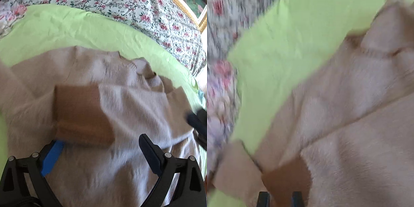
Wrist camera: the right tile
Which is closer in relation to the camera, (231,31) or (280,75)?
(280,75)

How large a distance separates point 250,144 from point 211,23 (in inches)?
13.21

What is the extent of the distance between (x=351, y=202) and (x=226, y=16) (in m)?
0.492

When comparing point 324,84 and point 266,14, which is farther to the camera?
point 266,14

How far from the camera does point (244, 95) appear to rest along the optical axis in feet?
1.750

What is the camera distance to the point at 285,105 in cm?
32.2

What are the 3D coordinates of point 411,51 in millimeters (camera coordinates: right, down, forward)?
(100, -54, 181)

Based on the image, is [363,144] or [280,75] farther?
[280,75]

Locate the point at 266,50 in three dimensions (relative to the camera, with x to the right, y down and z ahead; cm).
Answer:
(-9.7, -12.4, 45.9)

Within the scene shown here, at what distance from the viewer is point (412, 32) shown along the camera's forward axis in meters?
0.182

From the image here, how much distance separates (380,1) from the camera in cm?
25.5

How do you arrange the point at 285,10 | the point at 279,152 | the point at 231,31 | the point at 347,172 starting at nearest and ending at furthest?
the point at 347,172 → the point at 279,152 → the point at 285,10 → the point at 231,31

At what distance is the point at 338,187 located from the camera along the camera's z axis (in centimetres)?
17.1

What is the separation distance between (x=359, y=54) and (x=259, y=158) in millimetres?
242

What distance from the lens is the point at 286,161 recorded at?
0.237m

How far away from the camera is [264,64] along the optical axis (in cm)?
46.4

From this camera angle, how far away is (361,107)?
0.197m

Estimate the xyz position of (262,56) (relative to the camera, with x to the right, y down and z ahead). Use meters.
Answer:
(-0.110, -0.113, 0.468)

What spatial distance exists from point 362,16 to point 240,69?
371 millimetres

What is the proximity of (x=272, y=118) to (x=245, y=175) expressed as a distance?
0.116 metres

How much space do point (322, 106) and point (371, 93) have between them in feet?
0.215

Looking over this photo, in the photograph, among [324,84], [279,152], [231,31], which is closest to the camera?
[324,84]

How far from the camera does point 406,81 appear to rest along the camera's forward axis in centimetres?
17.5
